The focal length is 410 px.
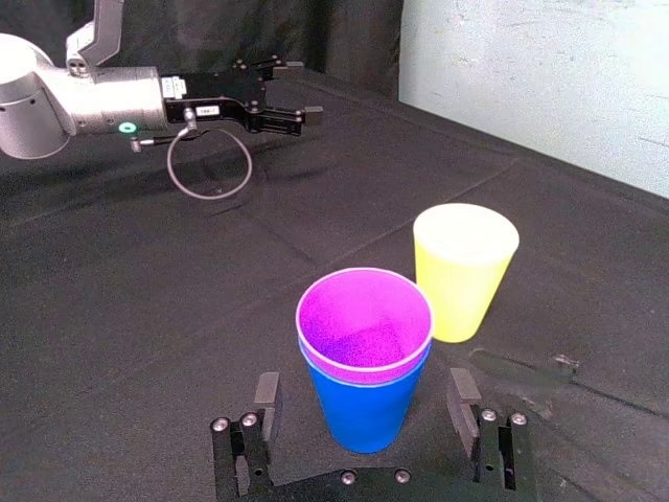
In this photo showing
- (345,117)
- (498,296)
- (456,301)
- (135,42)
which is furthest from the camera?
(135,42)

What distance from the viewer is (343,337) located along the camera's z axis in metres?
0.23

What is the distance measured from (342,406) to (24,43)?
401mm

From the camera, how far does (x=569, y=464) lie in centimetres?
22.4

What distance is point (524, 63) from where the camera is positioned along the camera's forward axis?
29.63 inches

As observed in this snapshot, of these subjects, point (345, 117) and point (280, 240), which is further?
point (345, 117)

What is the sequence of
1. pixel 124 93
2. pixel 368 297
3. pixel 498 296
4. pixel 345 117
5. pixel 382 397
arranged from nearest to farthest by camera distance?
1. pixel 382 397
2. pixel 368 297
3. pixel 498 296
4. pixel 124 93
5. pixel 345 117

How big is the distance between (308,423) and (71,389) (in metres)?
0.16

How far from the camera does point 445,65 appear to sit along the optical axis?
896mm

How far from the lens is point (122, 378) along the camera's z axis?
0.28 meters

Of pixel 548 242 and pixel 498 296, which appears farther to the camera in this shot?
pixel 548 242

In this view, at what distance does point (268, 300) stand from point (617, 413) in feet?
0.81

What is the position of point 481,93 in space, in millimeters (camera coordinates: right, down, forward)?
(297, -341, 852)

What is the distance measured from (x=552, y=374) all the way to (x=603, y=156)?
23.40 inches

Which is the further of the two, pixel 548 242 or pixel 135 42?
pixel 135 42

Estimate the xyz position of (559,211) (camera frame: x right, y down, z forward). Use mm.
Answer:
(223, -46, 413)

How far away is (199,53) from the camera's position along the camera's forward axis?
0.75m

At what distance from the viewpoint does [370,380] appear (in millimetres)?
171

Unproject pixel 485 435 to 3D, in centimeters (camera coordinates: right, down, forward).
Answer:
(5.3, 6.4, 14.7)

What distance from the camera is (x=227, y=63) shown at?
0.79 metres

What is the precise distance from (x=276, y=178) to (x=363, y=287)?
302 mm

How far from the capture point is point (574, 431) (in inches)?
9.37

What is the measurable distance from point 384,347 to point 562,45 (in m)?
0.71
